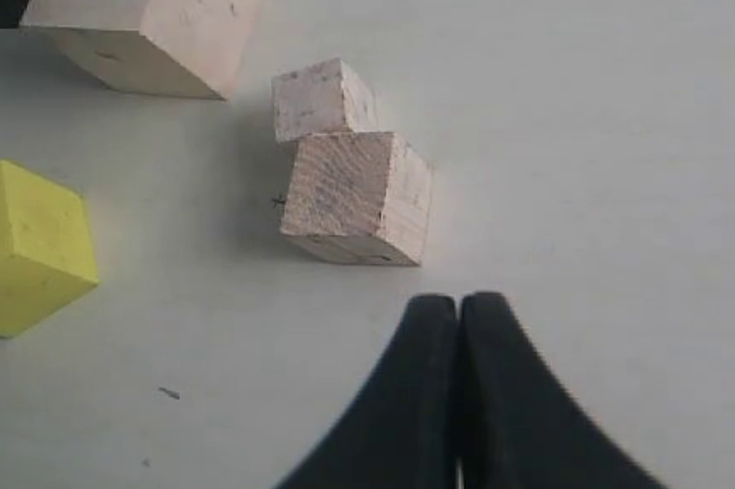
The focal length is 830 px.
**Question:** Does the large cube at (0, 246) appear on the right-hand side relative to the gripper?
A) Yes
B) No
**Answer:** B) No

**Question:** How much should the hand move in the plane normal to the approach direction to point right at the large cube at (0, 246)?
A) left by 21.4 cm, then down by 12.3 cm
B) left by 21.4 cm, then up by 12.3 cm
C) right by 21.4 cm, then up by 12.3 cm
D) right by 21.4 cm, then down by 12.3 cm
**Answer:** A) left by 21.4 cm, then down by 12.3 cm

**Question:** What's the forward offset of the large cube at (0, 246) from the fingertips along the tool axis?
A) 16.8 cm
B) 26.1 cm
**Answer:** B) 26.1 cm

